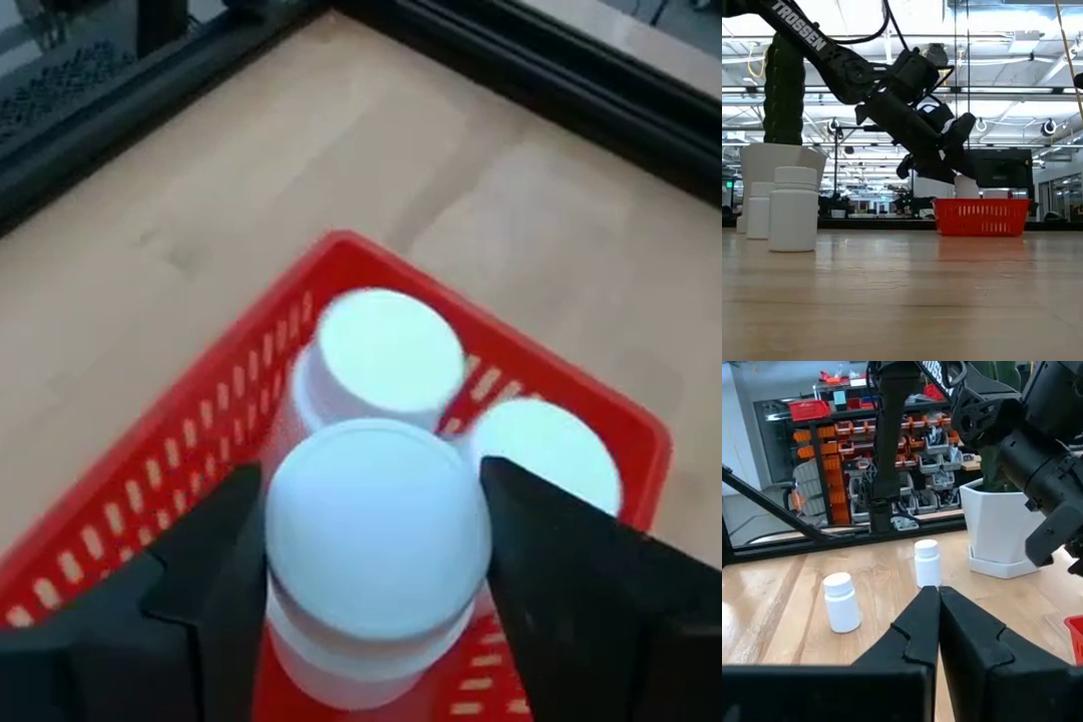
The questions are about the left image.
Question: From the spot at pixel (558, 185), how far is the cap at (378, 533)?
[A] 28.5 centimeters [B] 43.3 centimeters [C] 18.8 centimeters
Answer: [A] 28.5 centimeters

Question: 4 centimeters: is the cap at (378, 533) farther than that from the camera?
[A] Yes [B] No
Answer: [A] Yes

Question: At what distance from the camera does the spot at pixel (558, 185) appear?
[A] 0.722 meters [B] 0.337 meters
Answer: [B] 0.337 meters

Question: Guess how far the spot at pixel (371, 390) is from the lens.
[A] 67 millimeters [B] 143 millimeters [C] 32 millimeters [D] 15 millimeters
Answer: [B] 143 millimeters

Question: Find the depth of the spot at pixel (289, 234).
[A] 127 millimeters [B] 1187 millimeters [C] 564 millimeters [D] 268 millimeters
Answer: [D] 268 millimeters

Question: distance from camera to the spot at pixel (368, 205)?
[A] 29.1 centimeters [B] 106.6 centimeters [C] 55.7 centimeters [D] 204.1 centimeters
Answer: [A] 29.1 centimeters

